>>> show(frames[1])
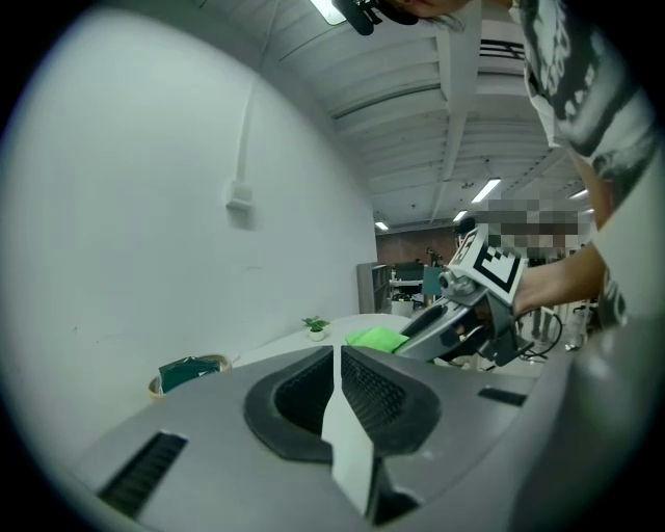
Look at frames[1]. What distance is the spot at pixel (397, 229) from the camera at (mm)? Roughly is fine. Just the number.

4637

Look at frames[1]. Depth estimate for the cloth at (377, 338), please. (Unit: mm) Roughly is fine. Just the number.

175

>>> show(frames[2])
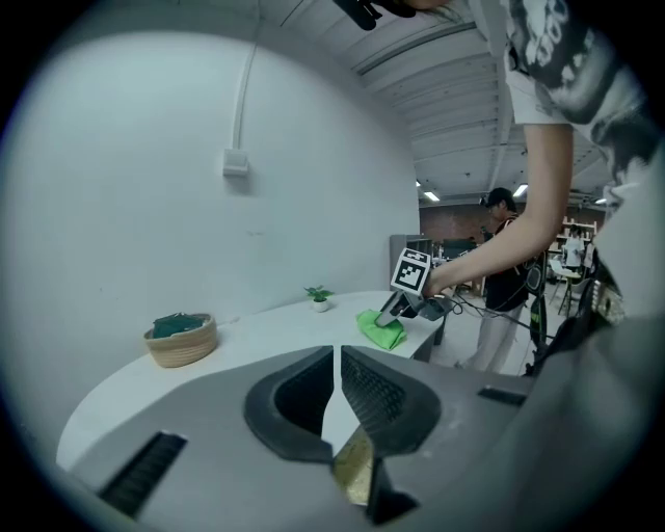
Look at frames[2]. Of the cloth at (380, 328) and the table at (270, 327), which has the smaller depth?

cloth

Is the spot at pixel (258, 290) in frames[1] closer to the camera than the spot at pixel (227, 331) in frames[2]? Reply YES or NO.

NO

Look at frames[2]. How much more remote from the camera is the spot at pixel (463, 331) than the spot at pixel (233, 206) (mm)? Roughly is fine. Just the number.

1233

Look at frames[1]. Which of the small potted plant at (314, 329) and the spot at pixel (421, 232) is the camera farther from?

spot at pixel (421, 232)

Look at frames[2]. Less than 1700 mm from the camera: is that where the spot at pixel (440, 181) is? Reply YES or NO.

NO

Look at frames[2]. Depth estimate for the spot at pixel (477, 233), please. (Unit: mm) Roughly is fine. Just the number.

3986

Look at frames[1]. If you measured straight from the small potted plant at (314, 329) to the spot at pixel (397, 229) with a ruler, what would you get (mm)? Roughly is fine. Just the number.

4737

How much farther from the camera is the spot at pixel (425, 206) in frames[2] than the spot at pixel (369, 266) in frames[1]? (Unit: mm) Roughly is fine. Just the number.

3032

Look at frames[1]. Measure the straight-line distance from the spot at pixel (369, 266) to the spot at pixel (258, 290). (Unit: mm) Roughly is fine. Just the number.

1066

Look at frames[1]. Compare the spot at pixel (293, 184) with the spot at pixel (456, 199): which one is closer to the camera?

spot at pixel (293, 184)

